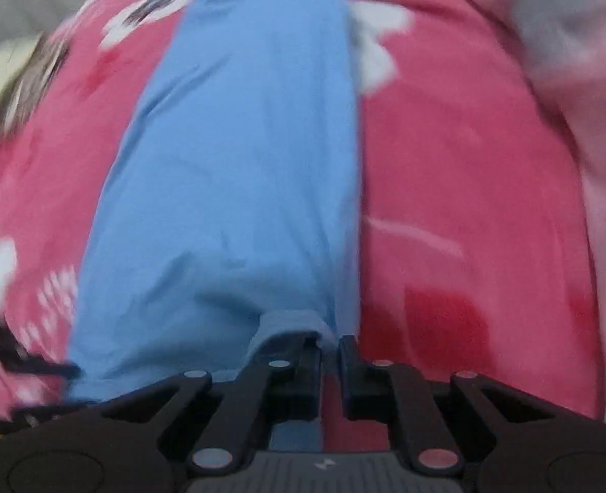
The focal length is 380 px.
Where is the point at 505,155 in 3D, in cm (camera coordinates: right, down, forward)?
(14.4, -6.7, 24.3)

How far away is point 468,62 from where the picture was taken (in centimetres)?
28.9

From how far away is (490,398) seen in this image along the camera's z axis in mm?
77

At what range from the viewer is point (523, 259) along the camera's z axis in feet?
0.68

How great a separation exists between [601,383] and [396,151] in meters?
0.21

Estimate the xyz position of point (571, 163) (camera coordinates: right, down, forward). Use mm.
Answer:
(188, -61, 217)

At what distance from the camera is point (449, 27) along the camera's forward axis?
313 millimetres

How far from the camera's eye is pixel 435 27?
320mm

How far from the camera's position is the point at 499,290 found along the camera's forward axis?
204mm

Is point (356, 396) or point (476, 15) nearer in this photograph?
point (356, 396)

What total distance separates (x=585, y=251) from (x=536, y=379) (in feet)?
0.28

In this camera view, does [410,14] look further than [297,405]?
Yes

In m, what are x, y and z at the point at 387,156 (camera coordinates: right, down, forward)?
(0.062, -0.066, 0.272)

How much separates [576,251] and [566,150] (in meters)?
0.08

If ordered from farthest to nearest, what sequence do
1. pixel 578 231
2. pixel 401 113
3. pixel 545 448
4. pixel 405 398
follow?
pixel 401 113
pixel 578 231
pixel 405 398
pixel 545 448

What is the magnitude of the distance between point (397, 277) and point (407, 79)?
182 millimetres

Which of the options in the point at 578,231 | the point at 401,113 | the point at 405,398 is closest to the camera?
the point at 405,398

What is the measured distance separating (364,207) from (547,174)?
0.440 feet

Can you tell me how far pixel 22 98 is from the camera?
0.54m

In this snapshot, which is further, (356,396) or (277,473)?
(356,396)

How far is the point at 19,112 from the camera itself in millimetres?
537

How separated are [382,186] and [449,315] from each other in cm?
10.2

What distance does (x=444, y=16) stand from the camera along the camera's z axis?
1.052 ft
